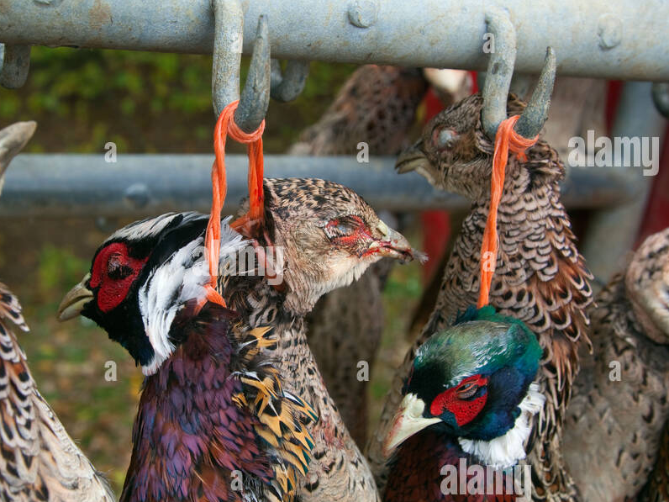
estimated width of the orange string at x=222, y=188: 2 cm
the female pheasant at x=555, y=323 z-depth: 58 cm
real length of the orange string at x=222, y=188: 8 cm
